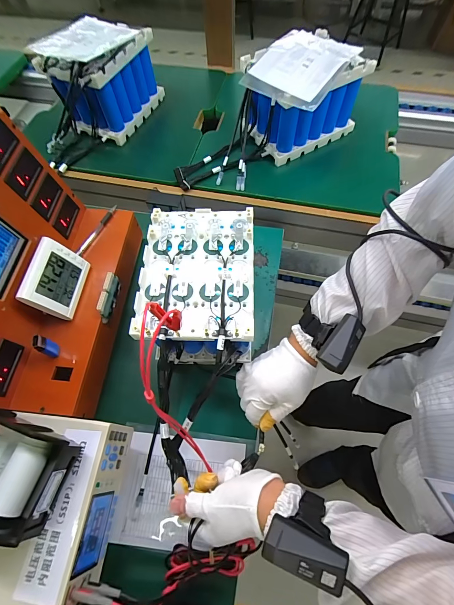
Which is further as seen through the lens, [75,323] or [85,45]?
[85,45]

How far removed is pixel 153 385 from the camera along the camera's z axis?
40.3 cm

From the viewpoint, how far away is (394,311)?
1.246 ft

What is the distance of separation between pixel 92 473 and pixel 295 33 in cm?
90.9

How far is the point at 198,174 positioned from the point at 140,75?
0.315 m

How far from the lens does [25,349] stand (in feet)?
1.571

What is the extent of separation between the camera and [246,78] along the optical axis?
607mm

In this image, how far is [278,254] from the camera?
0.660 meters

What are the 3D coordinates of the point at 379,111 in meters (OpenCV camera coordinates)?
(0.428, -0.536, 0.836)

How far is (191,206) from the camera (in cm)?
72.4

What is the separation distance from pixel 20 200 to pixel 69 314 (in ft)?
0.636

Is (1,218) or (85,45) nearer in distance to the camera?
(1,218)

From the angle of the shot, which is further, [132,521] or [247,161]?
[247,161]

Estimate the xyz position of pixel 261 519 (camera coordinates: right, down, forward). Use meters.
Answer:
(0.037, 0.231, 0.316)

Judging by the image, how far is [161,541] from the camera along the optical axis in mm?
447

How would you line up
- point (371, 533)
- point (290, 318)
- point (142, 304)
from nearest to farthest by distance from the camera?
point (371, 533), point (142, 304), point (290, 318)

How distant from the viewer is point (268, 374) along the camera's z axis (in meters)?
0.400

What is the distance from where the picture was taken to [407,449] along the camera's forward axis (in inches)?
18.41

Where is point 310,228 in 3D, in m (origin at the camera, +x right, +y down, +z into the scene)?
(0.201, -0.178, 0.715)

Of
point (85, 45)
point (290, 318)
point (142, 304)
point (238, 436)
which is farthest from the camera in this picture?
point (290, 318)

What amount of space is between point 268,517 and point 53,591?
0.825 feet

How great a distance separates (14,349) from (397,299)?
1.822ft

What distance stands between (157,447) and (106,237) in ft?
1.328
